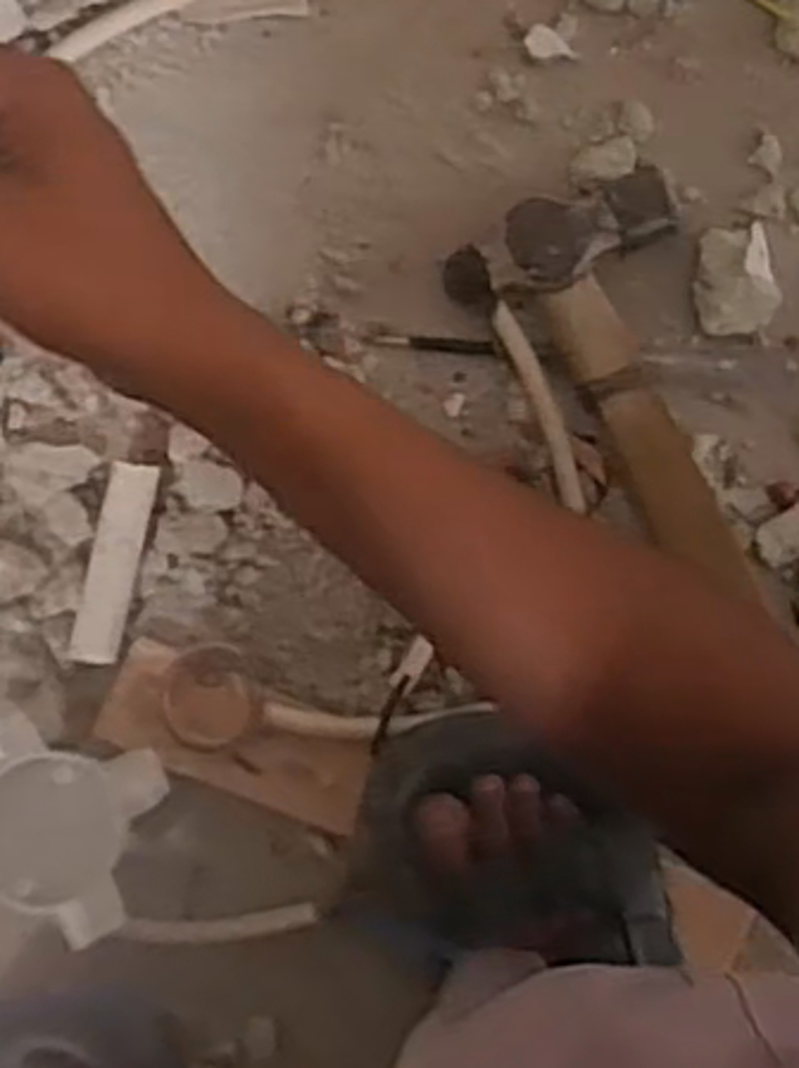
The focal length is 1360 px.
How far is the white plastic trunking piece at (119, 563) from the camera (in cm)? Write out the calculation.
Edge pixels: (137, 463), (87, 665)
Physical span ~ 9.2 cm
Span in pixels = sqrt((137 - 87)**2 + (665 - 463)**2) = 208 px
Depth = focal length * physical span / span in pixels = 1360 * 9.2 / 208 = 60.2 cm
